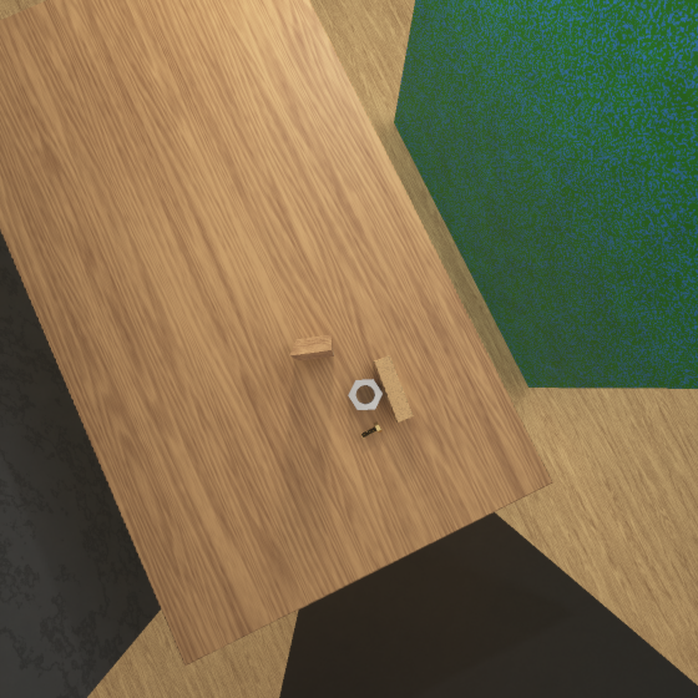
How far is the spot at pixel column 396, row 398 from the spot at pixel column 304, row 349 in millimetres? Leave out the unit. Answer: 133
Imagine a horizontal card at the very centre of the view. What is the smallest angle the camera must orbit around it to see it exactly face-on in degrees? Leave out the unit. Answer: 5
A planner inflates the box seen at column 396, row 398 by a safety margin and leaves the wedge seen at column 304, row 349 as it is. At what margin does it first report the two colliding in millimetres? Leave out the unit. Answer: 52
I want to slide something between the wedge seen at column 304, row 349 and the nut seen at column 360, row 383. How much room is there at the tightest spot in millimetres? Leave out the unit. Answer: 43
